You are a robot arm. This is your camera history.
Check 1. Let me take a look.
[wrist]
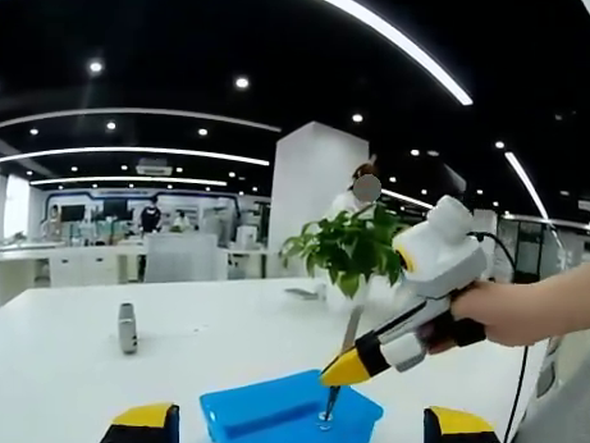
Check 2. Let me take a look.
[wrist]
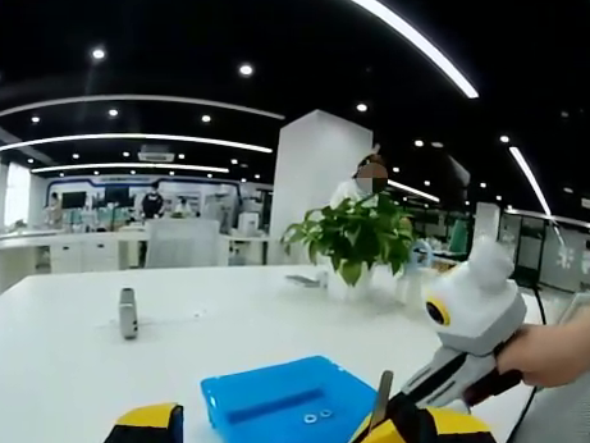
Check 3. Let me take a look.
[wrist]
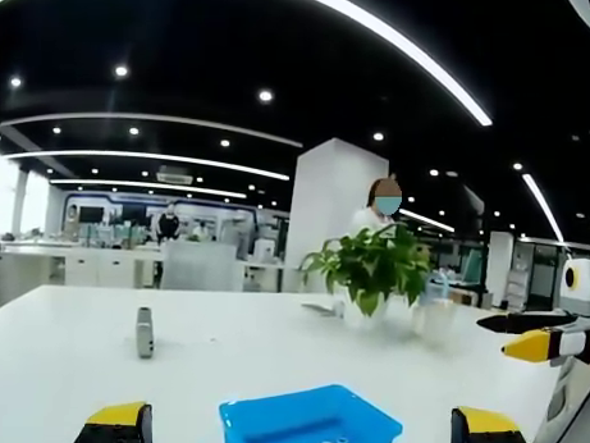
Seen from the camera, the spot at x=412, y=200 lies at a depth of 4750 mm.
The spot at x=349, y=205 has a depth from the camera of 3233 mm.
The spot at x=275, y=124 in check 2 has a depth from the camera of 4409 mm.
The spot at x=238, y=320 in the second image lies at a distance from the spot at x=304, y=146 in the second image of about 2999 mm.
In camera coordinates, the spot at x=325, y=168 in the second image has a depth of 3187 mm.
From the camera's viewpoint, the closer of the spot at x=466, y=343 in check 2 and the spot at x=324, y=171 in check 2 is the spot at x=466, y=343 in check 2.
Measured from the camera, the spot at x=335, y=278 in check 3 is 775 mm away.
